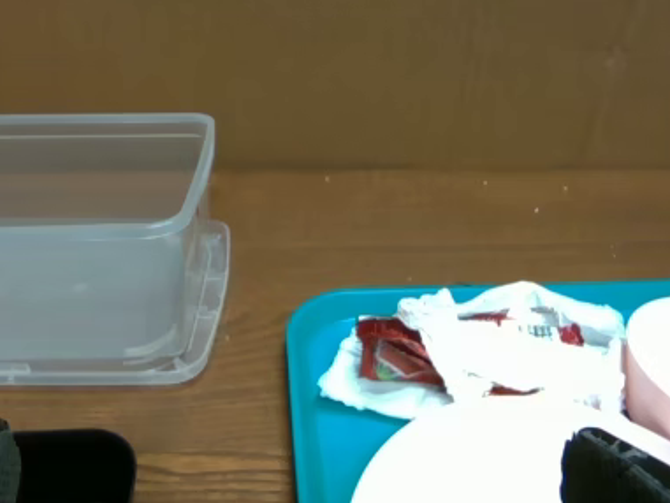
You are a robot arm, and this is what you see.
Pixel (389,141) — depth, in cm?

60.9 cm

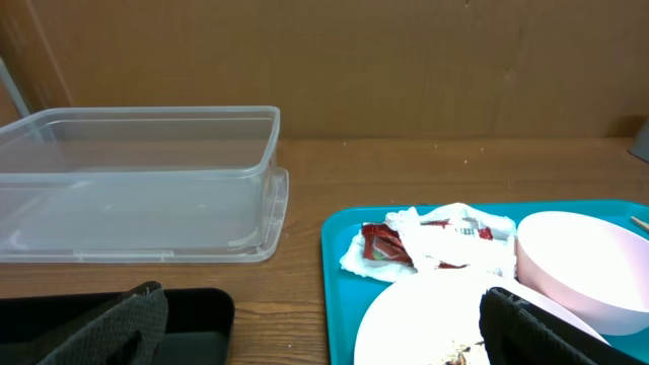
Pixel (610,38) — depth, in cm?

53.3 cm

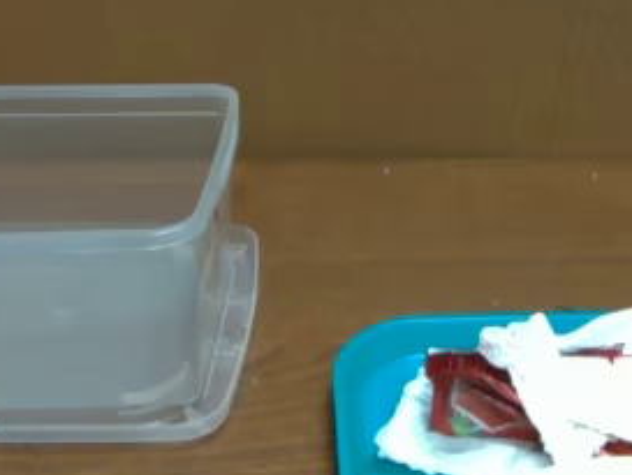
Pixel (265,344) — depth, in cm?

40.1 cm

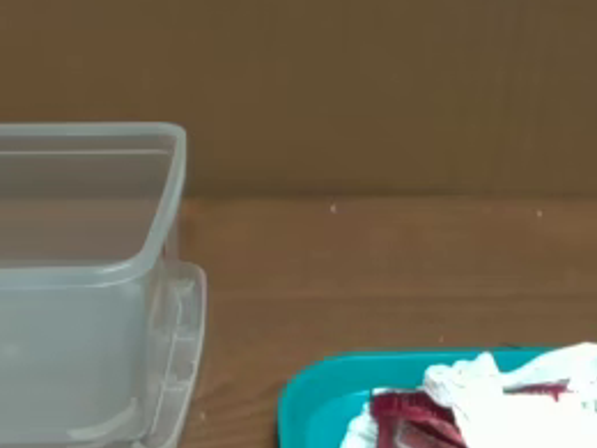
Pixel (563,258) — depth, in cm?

52.7 cm

